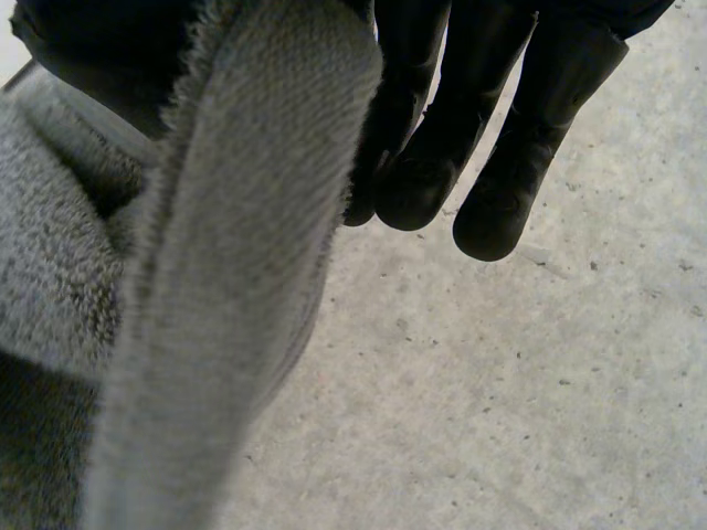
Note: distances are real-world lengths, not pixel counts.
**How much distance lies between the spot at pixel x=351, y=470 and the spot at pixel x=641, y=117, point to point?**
I get 0.603 meters.

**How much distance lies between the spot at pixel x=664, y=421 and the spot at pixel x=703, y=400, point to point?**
I get 0.050 meters.

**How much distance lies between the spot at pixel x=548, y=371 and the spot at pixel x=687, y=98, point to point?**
I get 0.435 meters.

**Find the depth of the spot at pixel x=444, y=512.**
That's 0.475 meters.

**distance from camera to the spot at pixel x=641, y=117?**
0.596 meters or so.

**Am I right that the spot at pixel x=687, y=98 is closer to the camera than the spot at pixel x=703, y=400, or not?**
no

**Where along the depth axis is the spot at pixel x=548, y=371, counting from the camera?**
It's about 0.509 meters away.

